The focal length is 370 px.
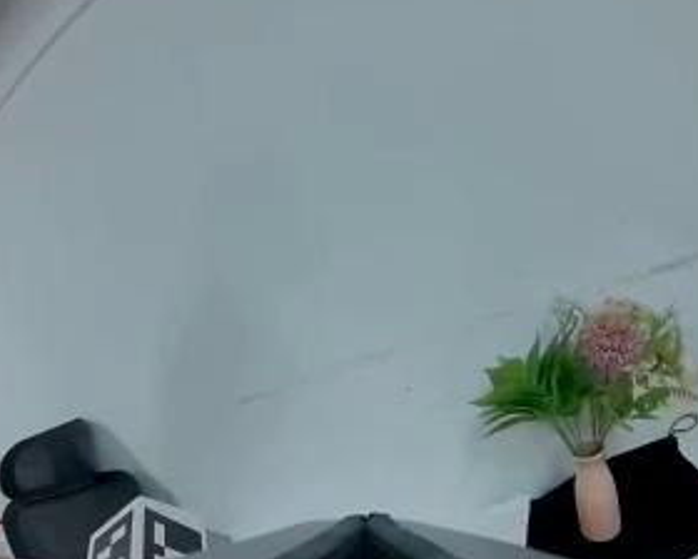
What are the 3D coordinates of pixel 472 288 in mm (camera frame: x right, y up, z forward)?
(180, -11, 533)

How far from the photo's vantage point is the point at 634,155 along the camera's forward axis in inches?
17.87

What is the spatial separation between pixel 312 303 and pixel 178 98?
48.3 centimetres

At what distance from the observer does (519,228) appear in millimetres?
510

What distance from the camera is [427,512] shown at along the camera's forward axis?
0.551 m

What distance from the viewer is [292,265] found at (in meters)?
0.618

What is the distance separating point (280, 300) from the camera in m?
0.627

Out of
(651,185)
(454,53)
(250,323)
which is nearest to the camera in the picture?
(651,185)

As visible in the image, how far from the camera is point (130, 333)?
0.735 metres

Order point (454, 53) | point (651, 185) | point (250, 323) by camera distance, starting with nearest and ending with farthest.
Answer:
point (651, 185) < point (454, 53) < point (250, 323)

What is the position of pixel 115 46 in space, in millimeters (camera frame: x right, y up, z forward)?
(-529, 540, 735)

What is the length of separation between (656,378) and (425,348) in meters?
0.317

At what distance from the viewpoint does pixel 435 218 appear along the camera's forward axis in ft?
1.795

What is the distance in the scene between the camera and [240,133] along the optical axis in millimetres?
641

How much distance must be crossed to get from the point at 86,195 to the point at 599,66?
3.317 ft

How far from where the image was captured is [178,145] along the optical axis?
683 mm

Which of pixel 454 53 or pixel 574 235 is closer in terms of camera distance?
pixel 574 235

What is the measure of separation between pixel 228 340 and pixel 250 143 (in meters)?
0.347

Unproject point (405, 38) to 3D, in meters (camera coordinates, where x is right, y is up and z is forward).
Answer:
(0.083, 0.383, 0.552)

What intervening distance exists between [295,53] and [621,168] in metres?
0.546

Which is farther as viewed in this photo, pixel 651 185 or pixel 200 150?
pixel 200 150

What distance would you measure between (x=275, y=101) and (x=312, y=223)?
22.5 centimetres

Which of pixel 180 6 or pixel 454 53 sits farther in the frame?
pixel 180 6
